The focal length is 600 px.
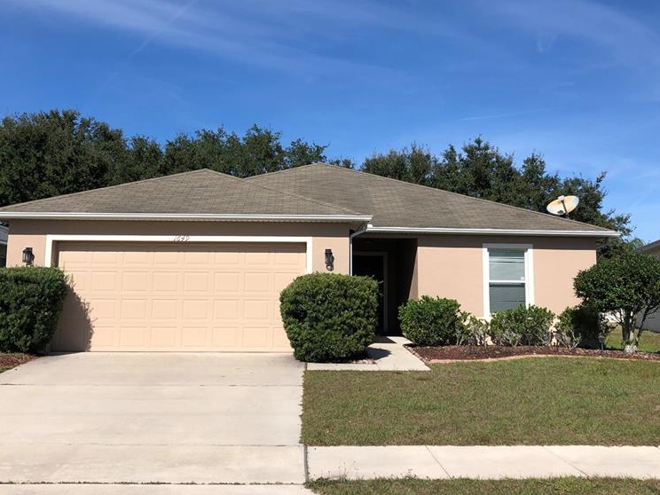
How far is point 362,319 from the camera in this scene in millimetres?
10959

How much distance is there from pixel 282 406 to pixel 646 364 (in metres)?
7.12

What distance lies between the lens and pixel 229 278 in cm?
1234

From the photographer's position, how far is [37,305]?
36.3 ft

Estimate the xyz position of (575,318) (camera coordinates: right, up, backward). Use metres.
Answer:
(5.82, -1.69, -14.43)

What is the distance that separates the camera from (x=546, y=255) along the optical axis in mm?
14838

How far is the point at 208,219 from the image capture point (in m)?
12.2

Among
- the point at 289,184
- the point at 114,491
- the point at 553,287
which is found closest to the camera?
the point at 114,491

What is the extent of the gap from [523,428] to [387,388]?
2.32 m

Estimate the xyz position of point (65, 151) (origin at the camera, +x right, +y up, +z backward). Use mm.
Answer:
(-12001, 4367, -27113)

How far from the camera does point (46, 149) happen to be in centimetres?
2706

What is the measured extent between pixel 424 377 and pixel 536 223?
701 centimetres

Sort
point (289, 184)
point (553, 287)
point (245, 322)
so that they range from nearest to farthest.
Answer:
1. point (245, 322)
2. point (553, 287)
3. point (289, 184)

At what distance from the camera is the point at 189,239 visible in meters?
12.3

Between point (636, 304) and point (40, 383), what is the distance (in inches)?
431

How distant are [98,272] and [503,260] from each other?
368 inches

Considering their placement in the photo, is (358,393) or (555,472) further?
(358,393)

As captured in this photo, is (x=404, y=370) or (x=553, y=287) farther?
(x=553, y=287)

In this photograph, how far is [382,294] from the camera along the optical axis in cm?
1688

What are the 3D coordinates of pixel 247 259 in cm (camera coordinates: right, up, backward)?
(-171, -24, -1241)

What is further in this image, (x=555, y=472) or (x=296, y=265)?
(x=296, y=265)

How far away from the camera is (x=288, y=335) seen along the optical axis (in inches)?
436

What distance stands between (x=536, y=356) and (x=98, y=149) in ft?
83.7
